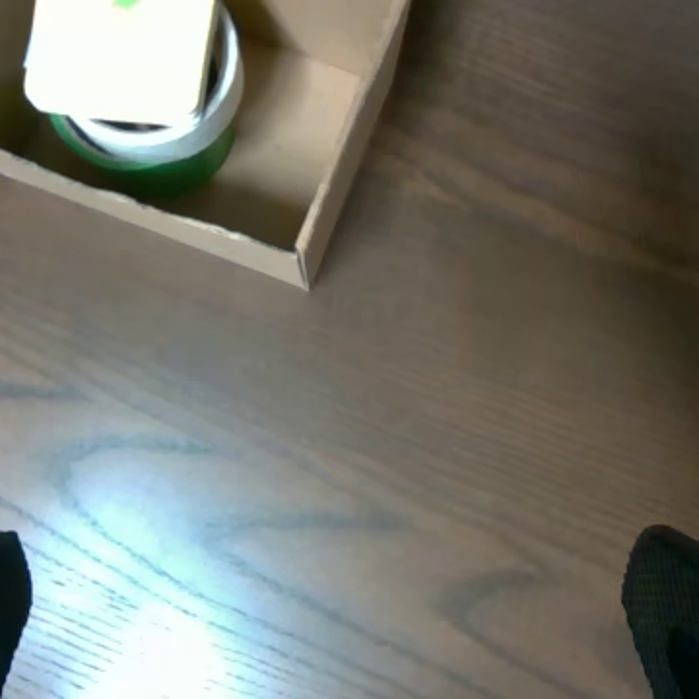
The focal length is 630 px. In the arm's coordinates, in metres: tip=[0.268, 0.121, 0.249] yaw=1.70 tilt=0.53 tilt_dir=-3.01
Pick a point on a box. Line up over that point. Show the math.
Box: pixel (321, 45)
Going straight down, the gripper lands at: (324, 458)
Gap right in the image ≈ -0.004 m
Gap up in the image ≈ 0.228 m
Image right, in the arm's axes = (cos(yaw), sin(yaw)) = (cos(1.70), sin(1.70)) = (-0.129, 0.992)
Image up, in the arm's axes = (-sin(yaw), cos(yaw)) = (-0.992, -0.129)
Move = gap right * image right + gap up * image up = -0.004 * (-0.129, 0.992) + 0.228 * (-0.992, -0.129) = (-0.226, -0.033) m
Goal = tip + move = (0.268, 0.121) + (-0.226, -0.033) = (0.042, 0.088) m
Distance to move = sqrt((-0.226)^2 + (-0.033)^2) = 0.228 m
Lined up to begin with (within 0.02 m)? 0.228 >= 0.02, so no
